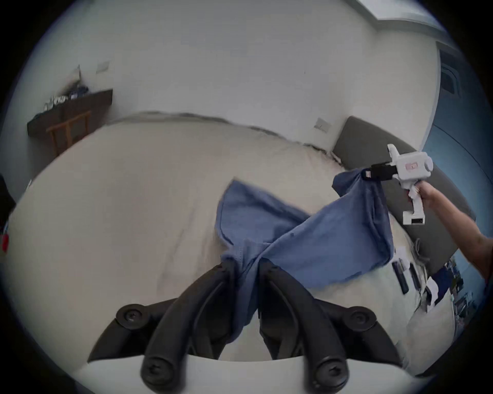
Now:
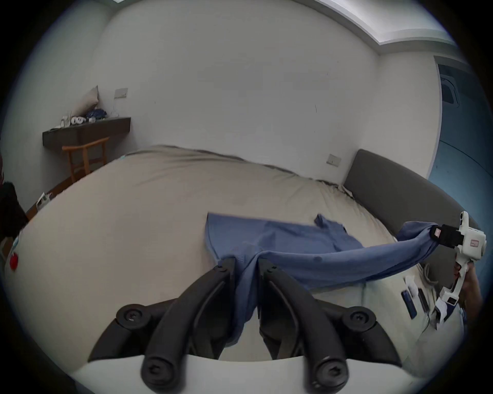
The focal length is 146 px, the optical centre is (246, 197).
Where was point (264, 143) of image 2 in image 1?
[248, 105]
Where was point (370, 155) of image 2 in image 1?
[362, 123]
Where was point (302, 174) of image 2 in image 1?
[288, 137]
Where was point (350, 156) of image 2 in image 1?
[340, 123]
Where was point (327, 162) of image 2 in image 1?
[315, 126]
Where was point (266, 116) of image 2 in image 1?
[251, 78]
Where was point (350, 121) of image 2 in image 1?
[341, 88]
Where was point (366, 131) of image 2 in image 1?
[358, 100]
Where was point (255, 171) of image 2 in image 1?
[238, 131]
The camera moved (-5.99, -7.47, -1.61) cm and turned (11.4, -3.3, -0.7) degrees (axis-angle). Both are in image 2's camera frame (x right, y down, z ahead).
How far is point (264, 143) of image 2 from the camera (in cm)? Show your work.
In image 1: (248, 105)
Lens distortion: too large to triangulate
Depth by eye ≈ 118.5 cm
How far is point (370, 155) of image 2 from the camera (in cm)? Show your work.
In image 1: (362, 123)
Lens distortion: too large to triangulate
Depth by eye ≈ 103.0 cm
